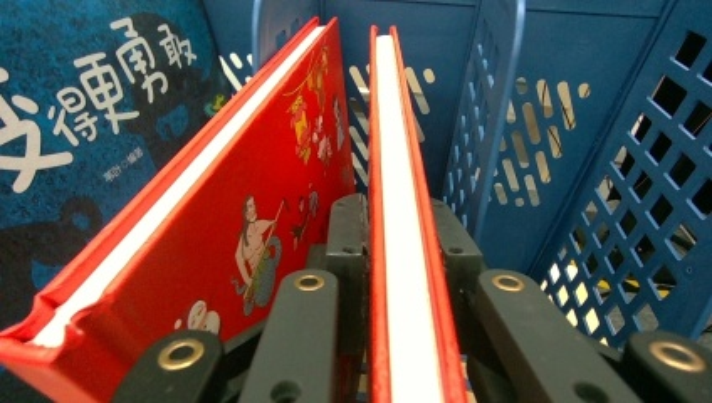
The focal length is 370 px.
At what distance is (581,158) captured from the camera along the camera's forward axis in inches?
8.50

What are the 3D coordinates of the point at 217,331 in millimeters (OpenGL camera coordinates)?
(-26, -25, -69)

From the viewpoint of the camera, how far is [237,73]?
8.65 inches

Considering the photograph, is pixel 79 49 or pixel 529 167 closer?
pixel 79 49

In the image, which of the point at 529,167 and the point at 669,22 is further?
the point at 529,167

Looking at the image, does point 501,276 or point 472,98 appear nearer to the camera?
point 501,276

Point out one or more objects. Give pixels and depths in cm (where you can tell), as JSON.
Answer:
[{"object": "dark blue book", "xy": [76, 125], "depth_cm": 13.1}, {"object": "thin red book", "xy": [405, 252]}]

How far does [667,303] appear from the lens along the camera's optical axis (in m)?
0.145

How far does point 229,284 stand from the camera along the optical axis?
0.279 ft

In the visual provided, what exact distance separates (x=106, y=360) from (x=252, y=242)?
0.052 m

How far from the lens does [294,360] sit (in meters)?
0.050

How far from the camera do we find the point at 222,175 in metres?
0.081

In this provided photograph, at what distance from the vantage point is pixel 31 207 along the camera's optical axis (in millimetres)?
118

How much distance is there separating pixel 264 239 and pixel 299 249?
0.021m

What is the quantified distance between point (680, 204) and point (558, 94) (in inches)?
3.19

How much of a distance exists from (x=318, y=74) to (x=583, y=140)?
0.159 m

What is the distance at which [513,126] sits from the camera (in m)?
0.211

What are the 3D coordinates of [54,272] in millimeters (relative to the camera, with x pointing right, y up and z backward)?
(-105, -25, -126)
